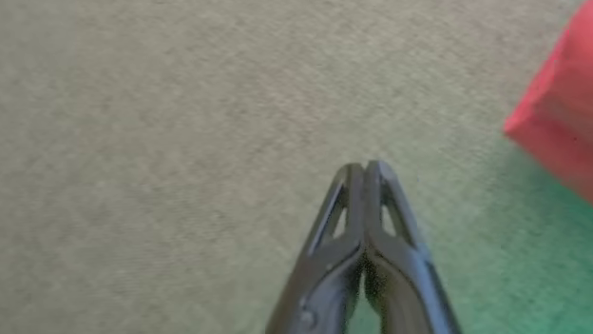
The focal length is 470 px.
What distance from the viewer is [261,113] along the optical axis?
5.75 inches

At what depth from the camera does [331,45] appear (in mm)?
150

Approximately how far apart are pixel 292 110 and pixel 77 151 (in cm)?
7.0

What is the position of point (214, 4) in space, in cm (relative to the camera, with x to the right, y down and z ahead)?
(-2.9, -5.9, 17.1)

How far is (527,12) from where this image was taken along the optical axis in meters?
0.135

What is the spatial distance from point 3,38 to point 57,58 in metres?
0.029

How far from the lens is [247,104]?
149mm

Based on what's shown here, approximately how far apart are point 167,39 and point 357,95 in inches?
2.91

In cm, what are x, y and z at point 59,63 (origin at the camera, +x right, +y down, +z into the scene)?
(-8.4, -3.7, 17.7)

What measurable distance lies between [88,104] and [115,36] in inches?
1.12

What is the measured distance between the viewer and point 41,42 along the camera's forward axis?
0.603ft

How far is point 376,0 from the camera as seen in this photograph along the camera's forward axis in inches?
6.03

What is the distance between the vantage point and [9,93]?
176 mm

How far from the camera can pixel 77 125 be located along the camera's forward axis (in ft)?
0.533

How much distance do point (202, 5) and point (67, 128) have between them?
6.2cm

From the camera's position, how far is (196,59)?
16.3 centimetres

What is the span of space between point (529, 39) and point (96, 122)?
139 millimetres

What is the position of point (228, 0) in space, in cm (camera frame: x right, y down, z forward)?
(-2.4, -6.0, 17.0)

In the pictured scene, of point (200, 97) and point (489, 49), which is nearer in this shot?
point (489, 49)
